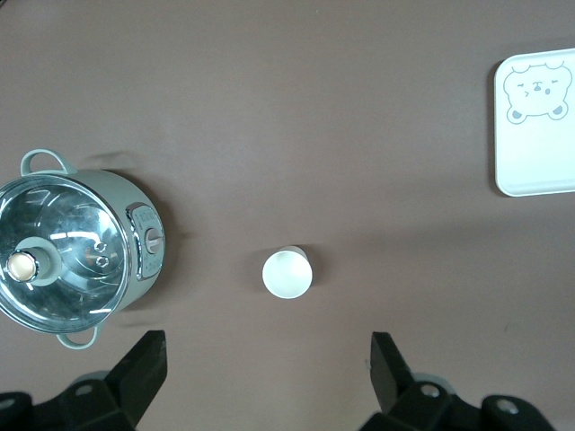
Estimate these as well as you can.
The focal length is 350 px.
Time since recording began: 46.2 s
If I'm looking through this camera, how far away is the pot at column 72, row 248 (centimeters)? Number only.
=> 54.9
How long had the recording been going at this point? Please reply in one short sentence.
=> The recording had been going for 46.2 seconds.
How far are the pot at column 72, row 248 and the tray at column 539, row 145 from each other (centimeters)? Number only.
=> 77.0
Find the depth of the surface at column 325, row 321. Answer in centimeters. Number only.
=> 63.4
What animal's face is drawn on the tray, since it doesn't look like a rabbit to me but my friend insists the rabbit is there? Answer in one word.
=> Bear
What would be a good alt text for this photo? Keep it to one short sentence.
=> A robot's view down onto a plain surface with a lidded pot, a small white cup and a white tray.
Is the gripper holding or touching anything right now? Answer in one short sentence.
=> No, the gripper isn't holding or touching anything.
